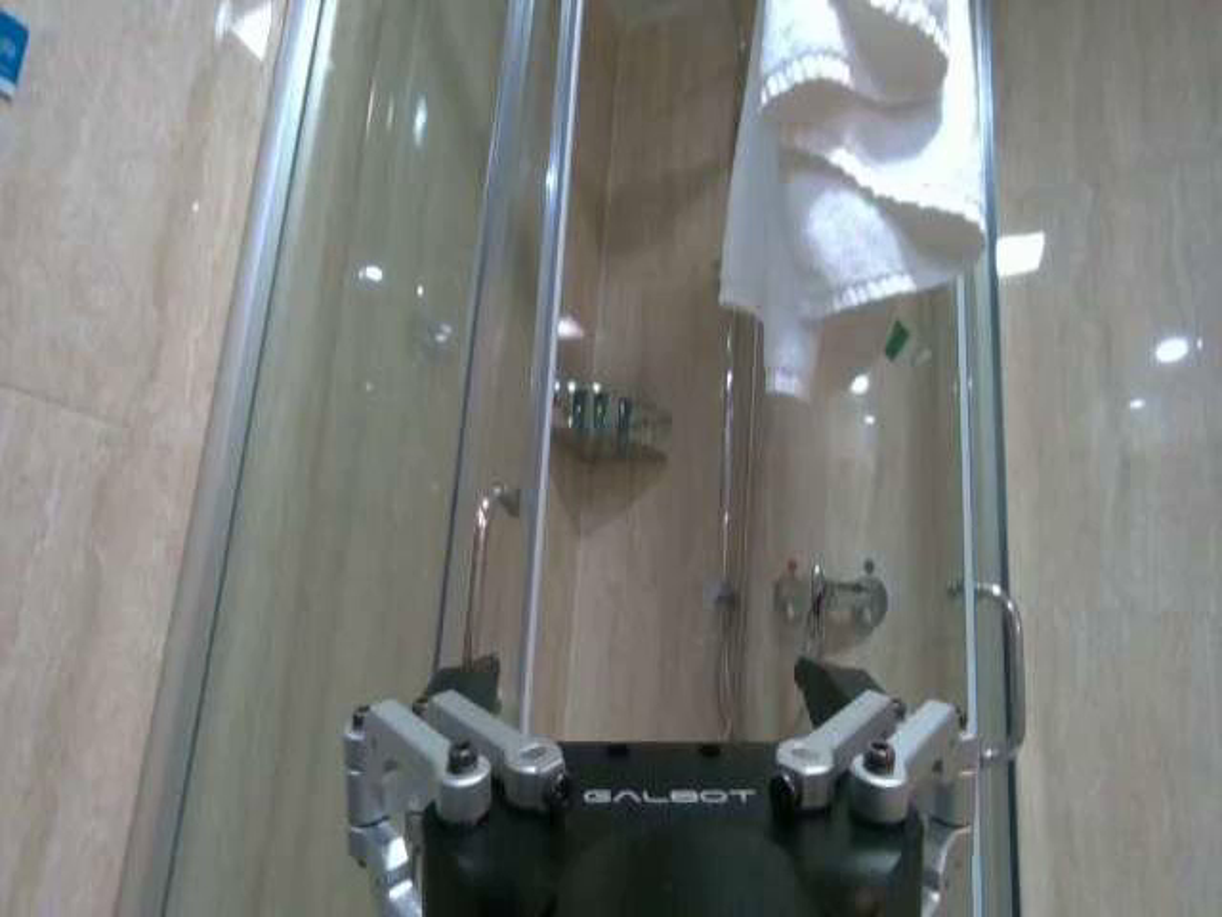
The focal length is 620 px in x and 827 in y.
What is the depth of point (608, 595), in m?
1.428
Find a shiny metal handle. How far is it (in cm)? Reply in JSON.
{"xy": [499, 495], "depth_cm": 57.4}
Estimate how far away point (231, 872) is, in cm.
61.2
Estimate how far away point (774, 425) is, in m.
1.313
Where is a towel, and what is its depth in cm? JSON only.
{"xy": [854, 182], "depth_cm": 53.4}
